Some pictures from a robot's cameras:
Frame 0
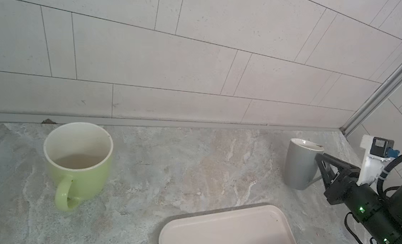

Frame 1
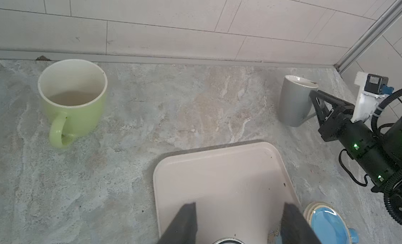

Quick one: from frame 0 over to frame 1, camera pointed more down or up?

down

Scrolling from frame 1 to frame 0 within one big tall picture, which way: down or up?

up

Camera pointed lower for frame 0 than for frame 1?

no

